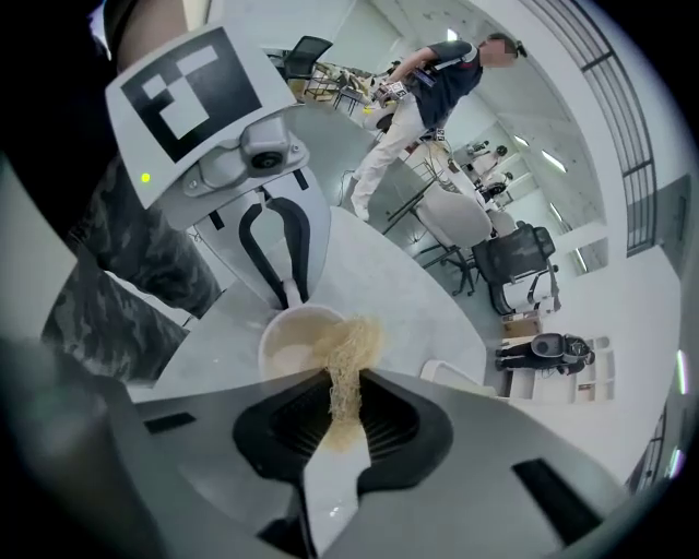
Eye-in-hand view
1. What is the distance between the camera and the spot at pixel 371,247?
Its depth is about 0.304 m.
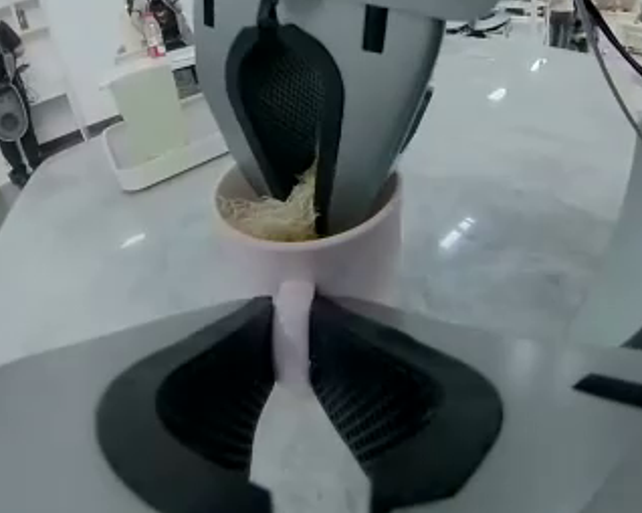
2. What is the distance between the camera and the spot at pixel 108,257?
Its depth is about 0.233 m.
